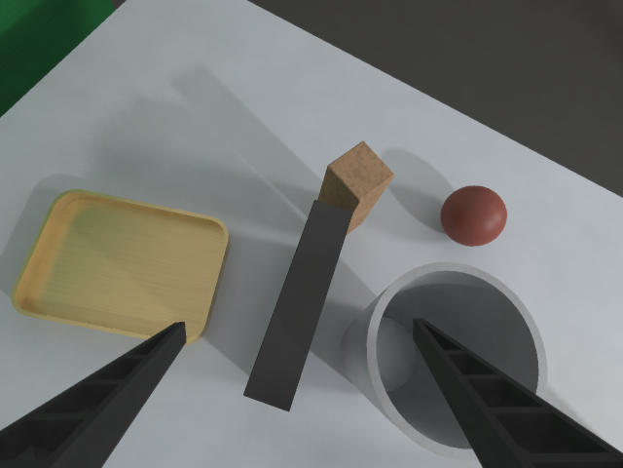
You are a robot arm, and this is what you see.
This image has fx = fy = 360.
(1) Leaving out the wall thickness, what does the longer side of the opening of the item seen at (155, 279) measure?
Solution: approx. 148 mm
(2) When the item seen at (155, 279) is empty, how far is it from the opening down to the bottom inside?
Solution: approx. 14 mm
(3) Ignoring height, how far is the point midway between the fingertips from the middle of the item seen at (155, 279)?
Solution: approx. 149 mm
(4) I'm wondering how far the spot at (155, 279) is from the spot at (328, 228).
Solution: approx. 176 mm
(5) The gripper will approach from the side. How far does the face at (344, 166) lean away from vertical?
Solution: approx. 90°
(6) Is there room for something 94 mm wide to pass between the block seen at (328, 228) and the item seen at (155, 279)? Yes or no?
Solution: no
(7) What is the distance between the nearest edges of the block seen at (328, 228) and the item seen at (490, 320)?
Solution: approx. 24 mm
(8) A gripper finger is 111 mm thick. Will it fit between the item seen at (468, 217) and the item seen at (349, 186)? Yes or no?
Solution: no
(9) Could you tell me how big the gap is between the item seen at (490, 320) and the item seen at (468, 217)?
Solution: approx. 84 mm
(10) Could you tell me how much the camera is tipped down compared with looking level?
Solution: approx. 71°
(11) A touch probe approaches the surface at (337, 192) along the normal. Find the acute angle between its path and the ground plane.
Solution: approx. 0°
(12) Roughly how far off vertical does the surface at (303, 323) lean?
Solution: approx. 90°
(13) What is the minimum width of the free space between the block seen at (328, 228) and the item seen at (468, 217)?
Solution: approx. 109 mm
